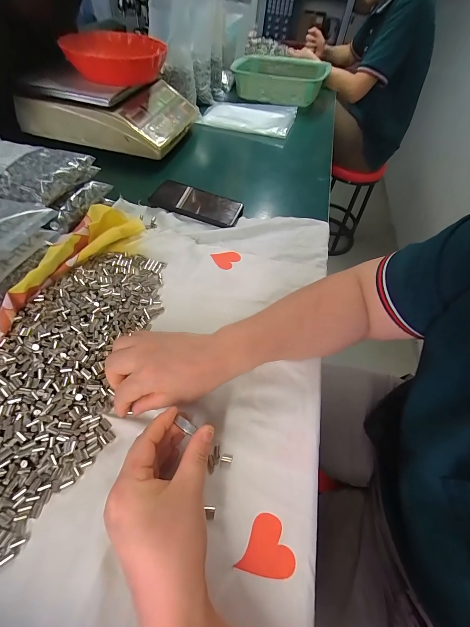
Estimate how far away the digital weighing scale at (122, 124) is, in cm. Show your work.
Edge pixels: (20, 129), (198, 114)
Real size: about 42.3 cm
Apparent size = sqrt((198 - 20)^2 + (129 - 114)^2) = 179 px
Focal length: about 270 px
Depth = focal length * real size / apparent size = 270 * 42.3 / 179 = 63.8 cm
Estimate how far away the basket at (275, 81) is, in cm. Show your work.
Edge pixels: (231, 65), (329, 74)
Real size: about 32.6 cm
Apparent size = sqrt((329 - 231)^2 + (74 - 65)^2) = 98 px
Depth = focal length * real size / apparent size = 270 * 32.6 / 98 = 89.8 cm
